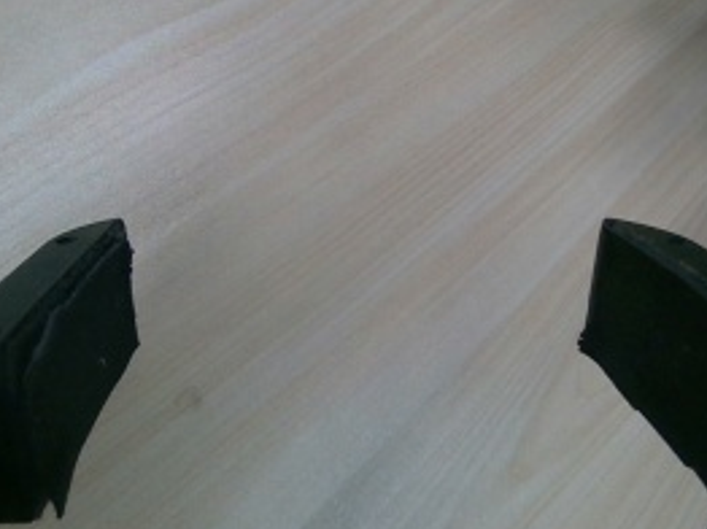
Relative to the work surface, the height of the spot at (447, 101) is 0.0 centimeters.
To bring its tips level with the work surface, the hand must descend 4.2 centimeters.
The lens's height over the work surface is 14.2 centimeters.
